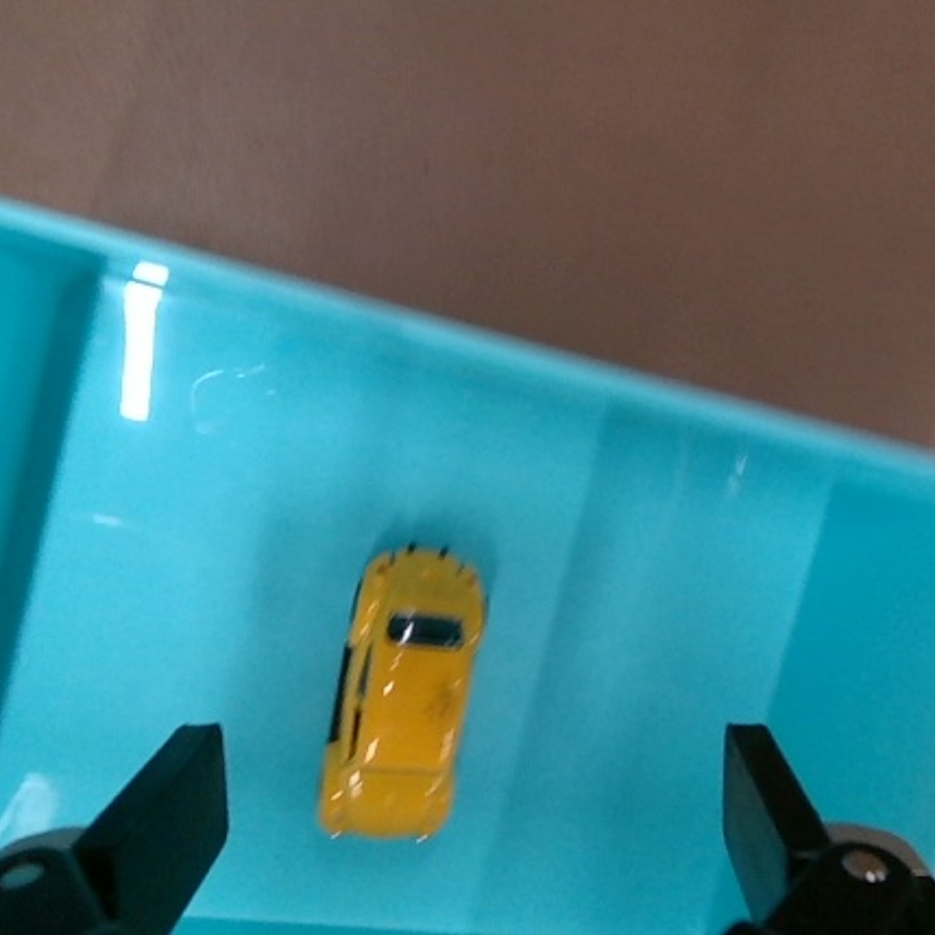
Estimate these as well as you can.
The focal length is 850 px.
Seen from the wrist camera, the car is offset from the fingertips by 0.031 metres to the left.
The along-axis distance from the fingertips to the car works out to 0.112 metres.
